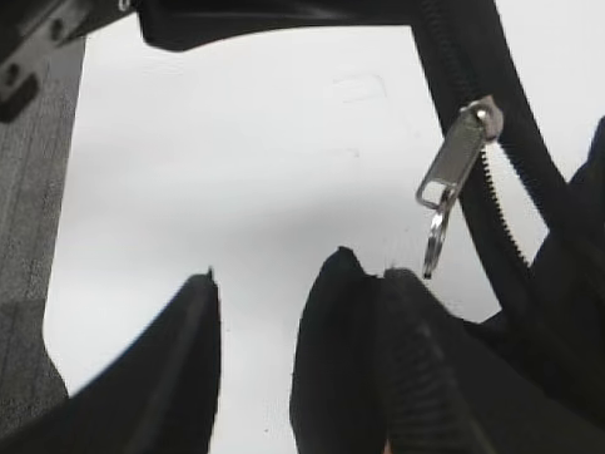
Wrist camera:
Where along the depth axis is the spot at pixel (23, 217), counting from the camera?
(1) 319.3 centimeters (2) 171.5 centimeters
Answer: (2)
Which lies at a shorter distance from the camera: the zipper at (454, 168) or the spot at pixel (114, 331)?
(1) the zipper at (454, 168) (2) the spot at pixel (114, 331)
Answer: (1)
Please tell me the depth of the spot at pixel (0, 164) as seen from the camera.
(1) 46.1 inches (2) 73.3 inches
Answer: (2)
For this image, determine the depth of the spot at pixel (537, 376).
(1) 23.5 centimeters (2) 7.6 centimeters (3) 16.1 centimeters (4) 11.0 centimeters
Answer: (3)
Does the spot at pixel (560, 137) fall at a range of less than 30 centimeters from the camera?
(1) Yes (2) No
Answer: (2)
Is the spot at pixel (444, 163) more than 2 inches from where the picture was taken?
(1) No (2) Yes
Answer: (2)
